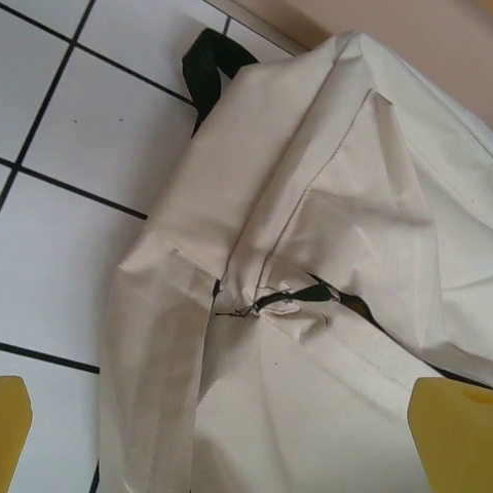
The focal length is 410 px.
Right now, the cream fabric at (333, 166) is 20.6 centimetres from the gripper tips.
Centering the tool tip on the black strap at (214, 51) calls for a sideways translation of 0.3 centimetres left.
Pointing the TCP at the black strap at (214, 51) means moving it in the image up.
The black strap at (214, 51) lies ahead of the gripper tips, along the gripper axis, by 24.8 centimetres.
